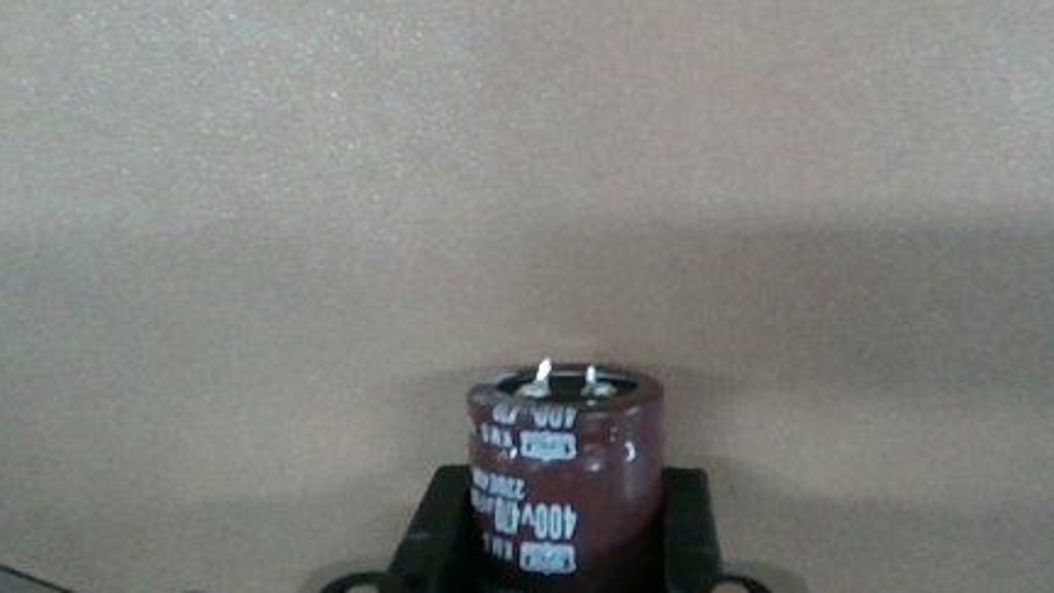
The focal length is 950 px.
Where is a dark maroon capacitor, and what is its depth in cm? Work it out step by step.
Location: (567, 438)
Edge pixels: (479, 540), (659, 540)
Apparent size = 659 - 479 = 180 px
True size ~ 2.6 cm
Distance from the camera = focal length * true size / apparent size = 950 * 2.6 / 180 = 13.7 cm
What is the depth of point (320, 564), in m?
0.169
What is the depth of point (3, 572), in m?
0.167
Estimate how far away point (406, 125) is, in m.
0.167
